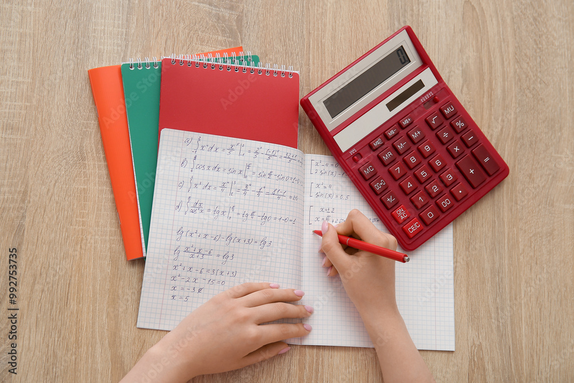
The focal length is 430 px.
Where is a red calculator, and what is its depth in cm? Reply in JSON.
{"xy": [404, 139], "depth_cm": 45.7}
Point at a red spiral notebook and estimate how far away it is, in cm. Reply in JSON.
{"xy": [229, 101], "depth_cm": 45.3}
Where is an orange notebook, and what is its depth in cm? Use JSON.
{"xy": [120, 150], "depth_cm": 44.5}
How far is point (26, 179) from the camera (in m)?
0.441
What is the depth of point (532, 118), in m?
0.489
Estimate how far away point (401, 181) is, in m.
0.452
